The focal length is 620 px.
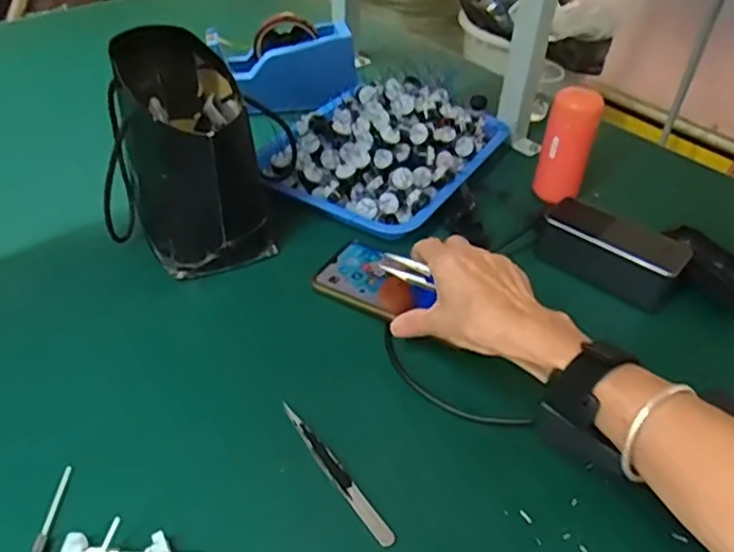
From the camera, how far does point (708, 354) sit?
0.56m

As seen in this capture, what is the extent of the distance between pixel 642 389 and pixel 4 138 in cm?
140.4

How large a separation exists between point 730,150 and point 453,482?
206.9cm

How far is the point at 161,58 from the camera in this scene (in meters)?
0.65

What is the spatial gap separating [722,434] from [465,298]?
0.17 meters

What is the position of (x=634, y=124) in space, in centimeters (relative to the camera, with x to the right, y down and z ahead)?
(97.0, -54.8, 224.9)

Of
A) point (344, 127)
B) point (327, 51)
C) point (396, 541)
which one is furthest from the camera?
point (327, 51)

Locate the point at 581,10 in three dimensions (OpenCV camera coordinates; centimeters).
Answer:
(65.3, -80.8, 188.8)

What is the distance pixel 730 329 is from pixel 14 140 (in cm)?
139.1

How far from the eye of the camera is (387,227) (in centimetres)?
63.1

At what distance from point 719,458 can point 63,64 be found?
1.46 m

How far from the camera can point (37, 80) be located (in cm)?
135.1

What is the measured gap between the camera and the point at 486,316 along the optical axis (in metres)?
0.42

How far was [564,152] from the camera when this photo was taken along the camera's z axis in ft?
2.16

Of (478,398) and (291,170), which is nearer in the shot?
(478,398)

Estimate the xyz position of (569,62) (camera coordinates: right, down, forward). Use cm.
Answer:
(62.7, -66.3, 192.7)

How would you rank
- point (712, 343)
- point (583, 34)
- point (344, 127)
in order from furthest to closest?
point (583, 34)
point (344, 127)
point (712, 343)

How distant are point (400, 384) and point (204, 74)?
380 mm

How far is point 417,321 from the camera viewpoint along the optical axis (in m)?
0.49

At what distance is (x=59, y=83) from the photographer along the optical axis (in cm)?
137.4

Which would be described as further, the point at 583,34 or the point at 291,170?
the point at 583,34

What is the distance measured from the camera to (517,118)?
781mm

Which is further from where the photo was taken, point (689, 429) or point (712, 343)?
point (712, 343)
